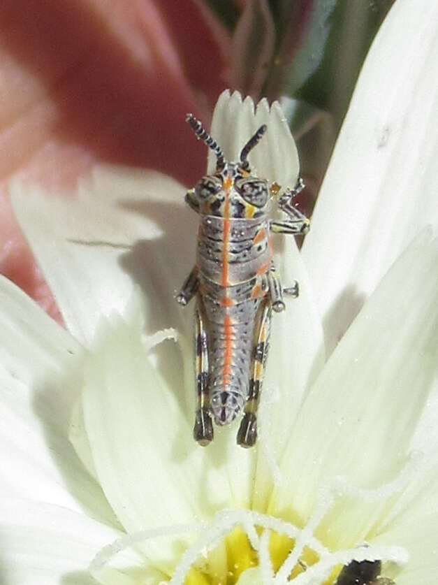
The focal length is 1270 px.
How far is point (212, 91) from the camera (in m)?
0.05
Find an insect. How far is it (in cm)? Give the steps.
Location: (235, 287)
Edges: (237, 441), (260, 128)
Size in the image = √((260 - 237)² + (441 - 128)²) = 314 px
Physical size ≈ 1.0 cm
Distance from the camera = focal length · physical size / size in the image = 1270 · 1.0 / 314 = 4.0 cm
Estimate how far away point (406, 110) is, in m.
0.04
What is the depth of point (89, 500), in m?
0.04
